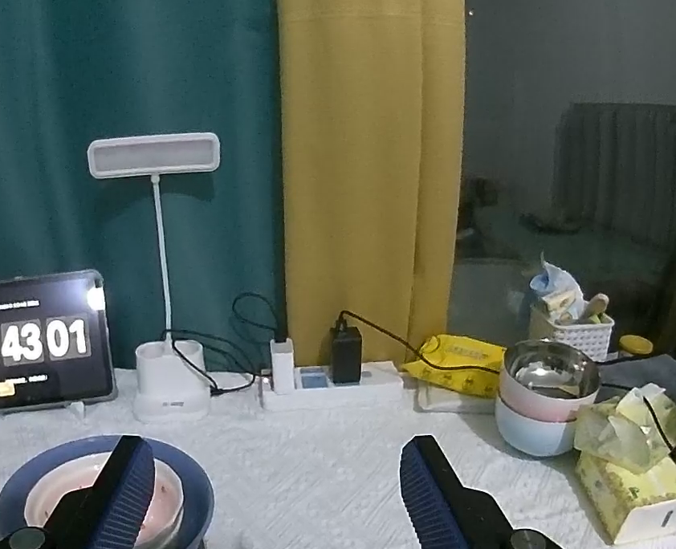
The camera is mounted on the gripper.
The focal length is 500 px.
Input: Find which of point <521, 542> and point <176, 193> lies farther from the camera.
Output: point <176, 193>
Input: Please estimate how far point <0, 224> lies from point <521, 542>.
Output: 74.3 centimeters
Input: In this picture, how far from the camera is point <229, 322>?
Output: 69.4 centimeters
Input: How far is point <184, 290> from where the picture was taken?
Output: 64.8 centimeters
Input: What's the depth of point <0, 224> in this frame?
Output: 59.2 centimeters
Input: Tell me the distance between the camera and point <348, 354>.
Output: 63.6 centimeters
Input: please estimate depth for point <10, 312>
Output: 56.5 centimeters
